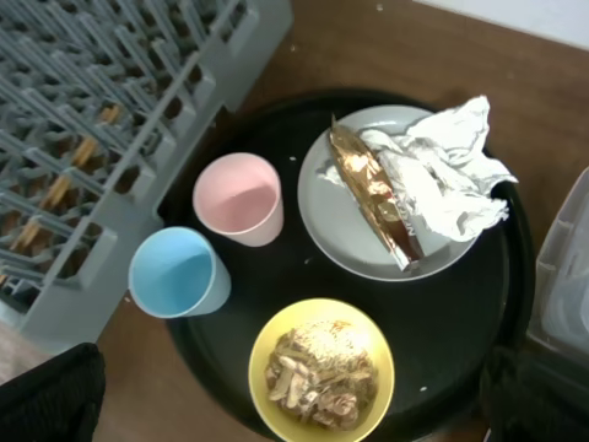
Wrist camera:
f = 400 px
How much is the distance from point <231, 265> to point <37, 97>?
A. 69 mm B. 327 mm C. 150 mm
B
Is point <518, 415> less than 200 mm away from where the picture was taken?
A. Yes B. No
A
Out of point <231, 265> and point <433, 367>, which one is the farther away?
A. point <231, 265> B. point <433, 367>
A
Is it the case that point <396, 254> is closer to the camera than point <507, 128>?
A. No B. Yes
B
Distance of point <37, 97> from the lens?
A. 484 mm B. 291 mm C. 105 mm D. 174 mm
A
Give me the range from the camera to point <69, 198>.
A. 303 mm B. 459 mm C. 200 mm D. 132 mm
B
